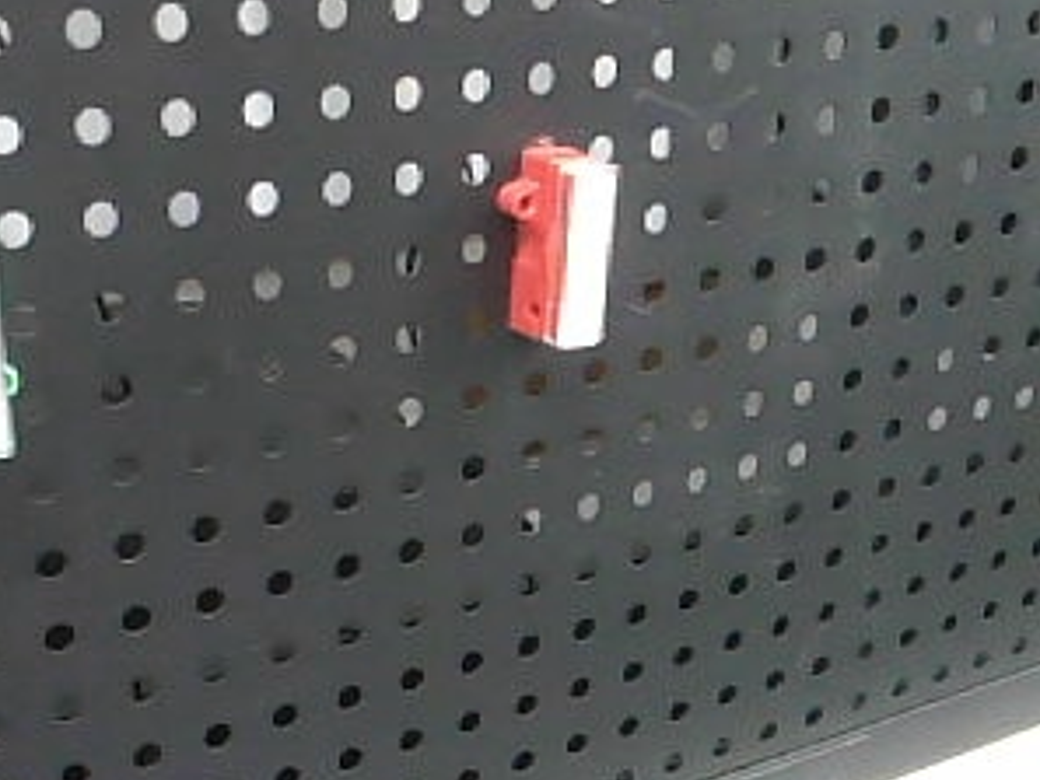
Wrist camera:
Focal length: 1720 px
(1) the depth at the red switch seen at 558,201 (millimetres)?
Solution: 336 millimetres, roughly.
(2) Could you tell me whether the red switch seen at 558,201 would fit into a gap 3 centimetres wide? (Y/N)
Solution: Y
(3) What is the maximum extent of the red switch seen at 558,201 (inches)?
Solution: Probably 1.5 inches.
